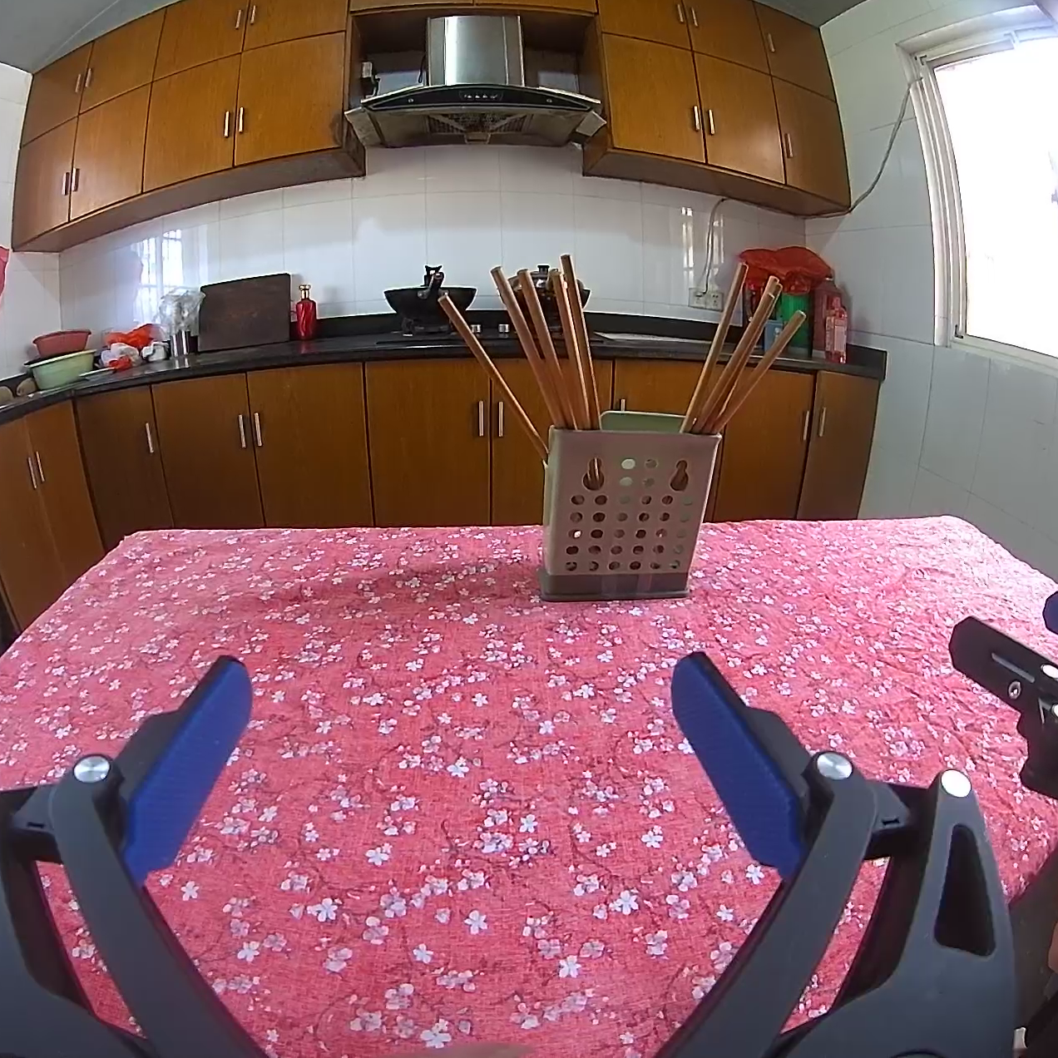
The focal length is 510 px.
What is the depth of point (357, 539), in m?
0.513
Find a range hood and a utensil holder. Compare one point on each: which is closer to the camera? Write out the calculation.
Range hood: at (477, 95), depth ≈ 122.3 cm
Utensil holder: at (630, 485), depth ≈ 36.5 cm
Comparison: 36.5 < 122.3
Answer: utensil holder
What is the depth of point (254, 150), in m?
1.324
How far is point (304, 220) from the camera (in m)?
1.760
